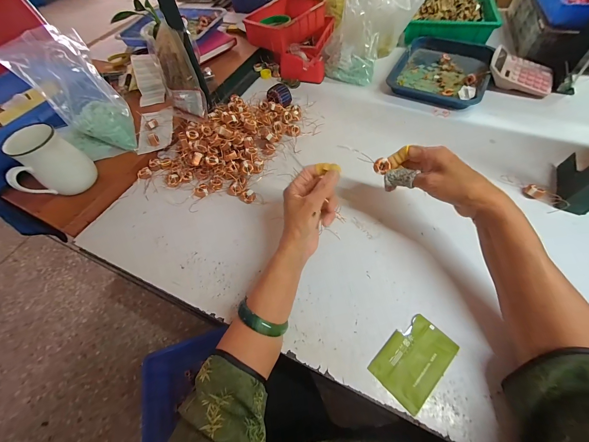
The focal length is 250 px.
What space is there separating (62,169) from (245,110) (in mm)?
353

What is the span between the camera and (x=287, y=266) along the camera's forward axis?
12.52 inches

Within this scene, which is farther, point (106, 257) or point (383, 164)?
point (106, 257)

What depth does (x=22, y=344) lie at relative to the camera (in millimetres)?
1196

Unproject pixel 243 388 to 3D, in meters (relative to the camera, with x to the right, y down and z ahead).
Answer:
(-0.056, 0.185, 0.276)

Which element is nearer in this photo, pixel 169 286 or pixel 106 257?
pixel 169 286

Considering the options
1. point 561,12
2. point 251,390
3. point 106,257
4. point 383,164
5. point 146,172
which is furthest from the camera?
point 561,12

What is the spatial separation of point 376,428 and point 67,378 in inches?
47.91

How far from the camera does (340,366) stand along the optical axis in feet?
1.05

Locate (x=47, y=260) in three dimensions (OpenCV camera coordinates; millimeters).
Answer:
(-1349, 215, 1373)

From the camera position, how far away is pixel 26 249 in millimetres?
1374

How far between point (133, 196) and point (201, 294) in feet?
0.88

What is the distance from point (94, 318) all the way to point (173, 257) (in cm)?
117.7

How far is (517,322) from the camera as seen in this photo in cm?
28.7

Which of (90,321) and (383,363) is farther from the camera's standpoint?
(90,321)

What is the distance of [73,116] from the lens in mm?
507

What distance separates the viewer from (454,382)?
1.005 feet

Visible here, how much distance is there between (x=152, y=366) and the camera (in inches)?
35.95

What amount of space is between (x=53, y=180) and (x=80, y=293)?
43.90 inches

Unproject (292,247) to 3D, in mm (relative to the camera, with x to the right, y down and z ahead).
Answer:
(-3, 33, 317)

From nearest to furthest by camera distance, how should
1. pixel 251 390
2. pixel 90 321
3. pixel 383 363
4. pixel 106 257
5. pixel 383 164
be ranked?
pixel 251 390 < pixel 383 363 < pixel 383 164 < pixel 106 257 < pixel 90 321

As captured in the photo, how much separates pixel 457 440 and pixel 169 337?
112.0 centimetres

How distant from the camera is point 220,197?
48.2cm
